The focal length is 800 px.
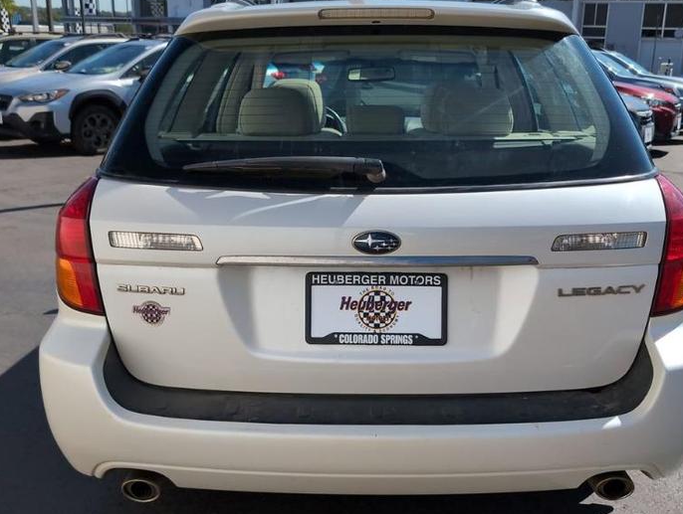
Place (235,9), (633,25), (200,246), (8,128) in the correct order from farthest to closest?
(633,25) > (8,128) > (235,9) > (200,246)

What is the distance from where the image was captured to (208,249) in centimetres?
225

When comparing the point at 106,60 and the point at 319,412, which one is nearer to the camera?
the point at 319,412

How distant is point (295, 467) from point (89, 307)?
2.54 feet

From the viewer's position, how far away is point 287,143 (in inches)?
97.5

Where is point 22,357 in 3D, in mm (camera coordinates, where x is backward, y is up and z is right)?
(-4514, -563, -1782)

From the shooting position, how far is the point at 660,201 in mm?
2324

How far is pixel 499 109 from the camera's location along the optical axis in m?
2.65

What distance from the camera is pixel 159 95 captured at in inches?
106

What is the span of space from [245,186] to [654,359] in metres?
1.29

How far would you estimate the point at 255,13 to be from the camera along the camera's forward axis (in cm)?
262

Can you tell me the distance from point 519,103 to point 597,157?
1.36ft

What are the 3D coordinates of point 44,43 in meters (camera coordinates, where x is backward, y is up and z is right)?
(-15.39, 4.04, -5.62)

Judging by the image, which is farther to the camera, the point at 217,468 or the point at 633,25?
the point at 633,25

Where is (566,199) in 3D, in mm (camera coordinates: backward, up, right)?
(-2262, 163, 636)

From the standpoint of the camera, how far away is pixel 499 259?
2214 mm

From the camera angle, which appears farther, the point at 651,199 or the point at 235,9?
the point at 235,9

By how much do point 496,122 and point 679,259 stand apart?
71 centimetres

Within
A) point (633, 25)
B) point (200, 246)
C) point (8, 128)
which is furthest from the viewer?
point (633, 25)

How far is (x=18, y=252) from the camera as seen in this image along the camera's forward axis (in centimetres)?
673

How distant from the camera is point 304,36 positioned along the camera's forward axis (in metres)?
2.64

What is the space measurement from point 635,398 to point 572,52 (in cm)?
118

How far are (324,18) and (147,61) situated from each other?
11212 mm
